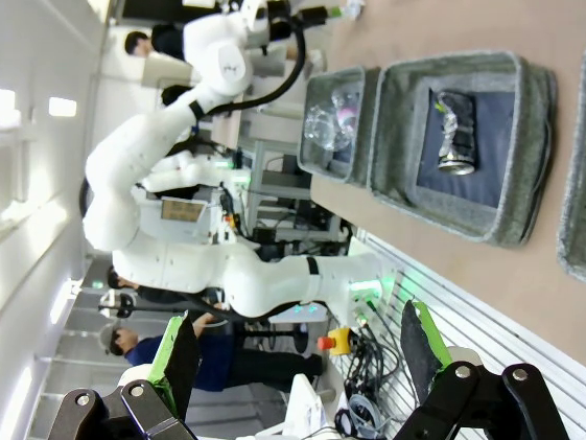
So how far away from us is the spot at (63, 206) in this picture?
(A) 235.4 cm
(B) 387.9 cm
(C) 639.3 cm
B
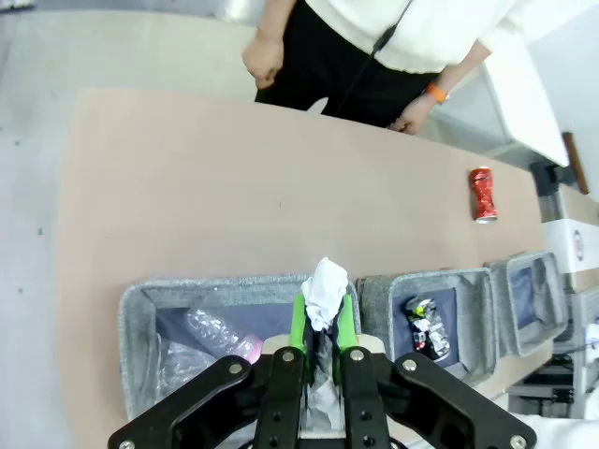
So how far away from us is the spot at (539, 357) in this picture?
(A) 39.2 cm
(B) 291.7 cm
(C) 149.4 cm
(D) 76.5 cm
D
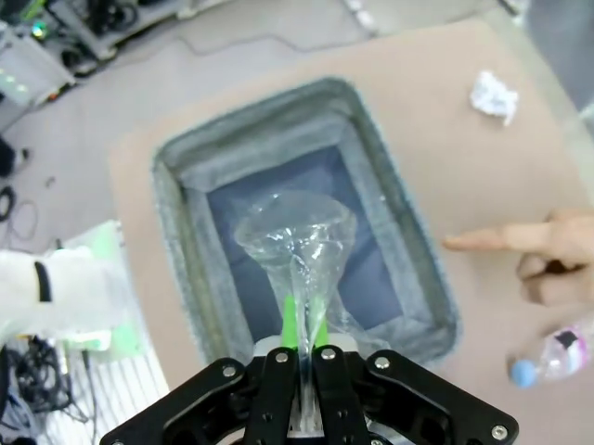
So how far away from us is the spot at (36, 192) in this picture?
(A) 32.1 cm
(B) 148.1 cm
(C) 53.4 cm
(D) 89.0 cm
B
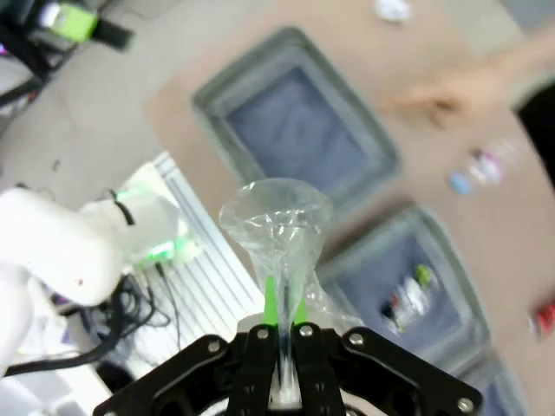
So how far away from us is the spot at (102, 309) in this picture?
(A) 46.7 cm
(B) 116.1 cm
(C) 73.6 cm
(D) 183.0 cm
C
